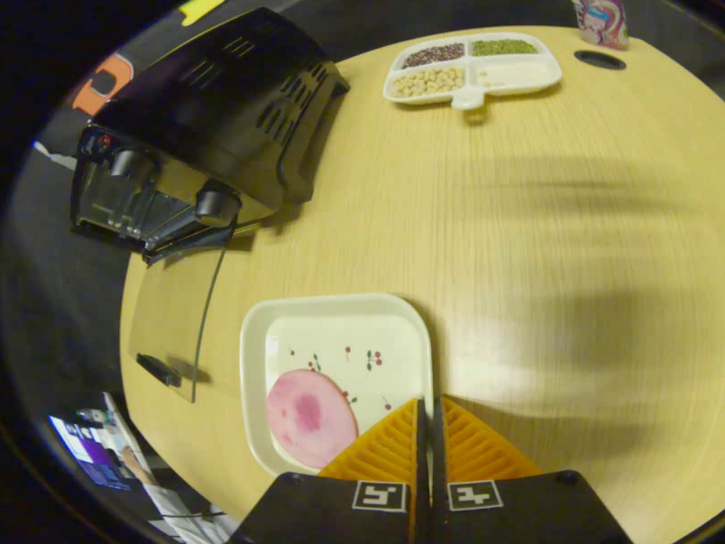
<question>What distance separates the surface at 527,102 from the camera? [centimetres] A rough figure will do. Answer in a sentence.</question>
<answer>From the lens, the surface at 527,102 is about 15 cm away.</answer>
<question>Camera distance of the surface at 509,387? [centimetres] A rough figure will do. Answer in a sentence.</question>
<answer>Measured from the camera, the surface at 509,387 is 12 cm away.</answer>
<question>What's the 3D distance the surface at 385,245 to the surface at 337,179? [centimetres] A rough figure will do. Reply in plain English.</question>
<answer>Straight-line distance, the surface at 385,245 to the surface at 337,179: 9 cm.</answer>
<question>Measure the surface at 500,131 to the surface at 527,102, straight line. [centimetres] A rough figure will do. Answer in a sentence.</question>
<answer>The segment joining the surface at 500,131 and the surface at 527,102 has a length of 5 cm.</answer>
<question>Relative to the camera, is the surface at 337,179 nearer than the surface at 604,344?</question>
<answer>No</answer>
